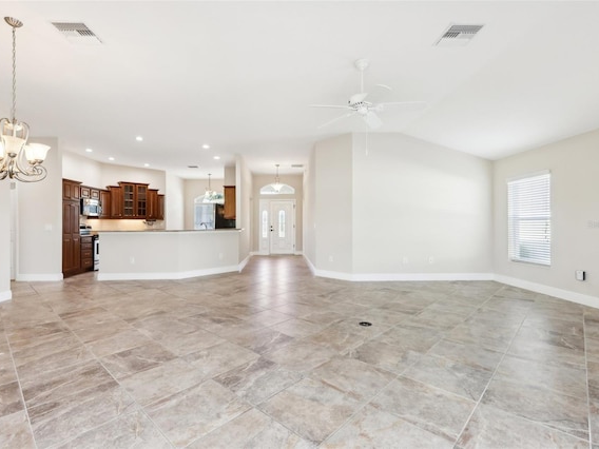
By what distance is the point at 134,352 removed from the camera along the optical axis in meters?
2.56

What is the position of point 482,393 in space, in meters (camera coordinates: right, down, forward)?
(1.28, 1.18, 2.06)

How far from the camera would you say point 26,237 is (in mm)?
5674

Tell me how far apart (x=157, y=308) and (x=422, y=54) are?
453 cm

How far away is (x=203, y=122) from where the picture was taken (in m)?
5.07

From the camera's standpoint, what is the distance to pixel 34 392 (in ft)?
6.32

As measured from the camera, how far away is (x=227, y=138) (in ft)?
19.8

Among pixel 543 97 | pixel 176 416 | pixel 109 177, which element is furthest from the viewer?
pixel 109 177

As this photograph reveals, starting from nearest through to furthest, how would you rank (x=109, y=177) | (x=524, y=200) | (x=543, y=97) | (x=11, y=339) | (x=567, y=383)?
(x=567, y=383) < (x=11, y=339) < (x=543, y=97) < (x=524, y=200) < (x=109, y=177)

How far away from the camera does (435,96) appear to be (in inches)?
163

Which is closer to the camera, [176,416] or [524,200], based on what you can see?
[176,416]

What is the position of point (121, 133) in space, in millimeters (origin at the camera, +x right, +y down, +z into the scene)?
(-3575, -1833, 5586)

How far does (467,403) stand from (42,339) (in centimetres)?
385

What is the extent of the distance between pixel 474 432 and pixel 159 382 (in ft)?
6.81

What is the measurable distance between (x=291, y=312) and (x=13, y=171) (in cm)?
347

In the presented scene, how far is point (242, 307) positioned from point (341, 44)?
3434 millimetres

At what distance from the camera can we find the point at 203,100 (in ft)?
13.6

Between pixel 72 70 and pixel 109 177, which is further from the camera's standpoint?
pixel 109 177

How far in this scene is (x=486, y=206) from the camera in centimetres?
609

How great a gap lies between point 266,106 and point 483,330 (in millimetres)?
4114

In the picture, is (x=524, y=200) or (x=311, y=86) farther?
(x=524, y=200)

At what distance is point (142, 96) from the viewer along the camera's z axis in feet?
13.0

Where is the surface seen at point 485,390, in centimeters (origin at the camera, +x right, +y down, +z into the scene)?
(132, 119, 210)
